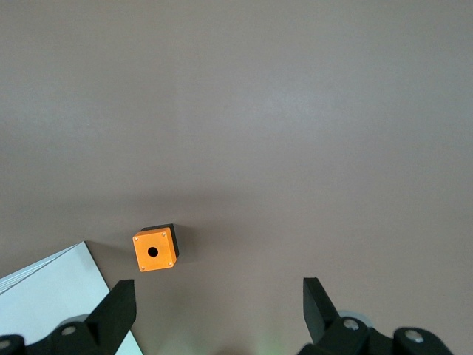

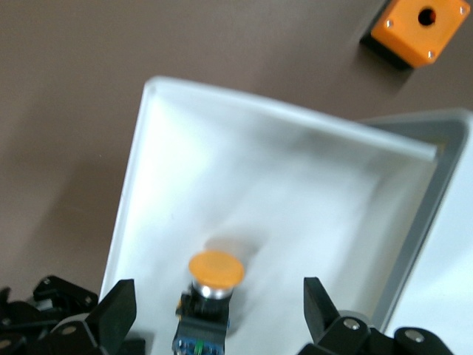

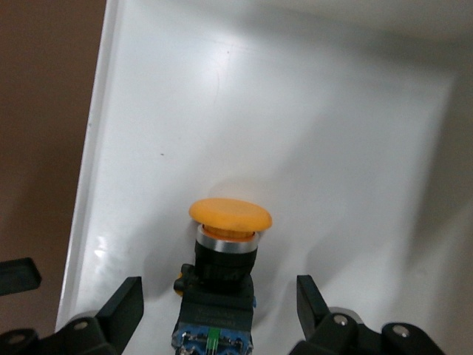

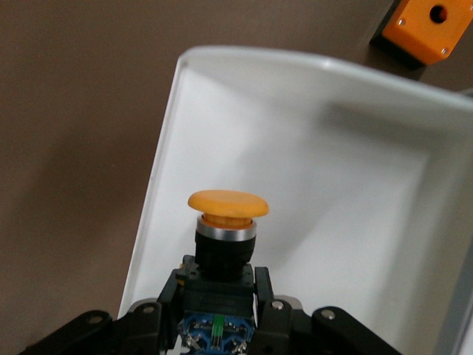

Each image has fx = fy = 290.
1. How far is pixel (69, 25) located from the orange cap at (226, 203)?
38.6 centimetres
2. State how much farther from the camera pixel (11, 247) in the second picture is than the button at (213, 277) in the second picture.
22.1 centimetres
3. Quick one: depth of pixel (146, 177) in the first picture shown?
63.0 centimetres
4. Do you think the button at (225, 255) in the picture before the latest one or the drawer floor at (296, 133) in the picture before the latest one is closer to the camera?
The button
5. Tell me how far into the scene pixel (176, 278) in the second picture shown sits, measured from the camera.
23.5 centimetres
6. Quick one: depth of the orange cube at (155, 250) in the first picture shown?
59.7 centimetres
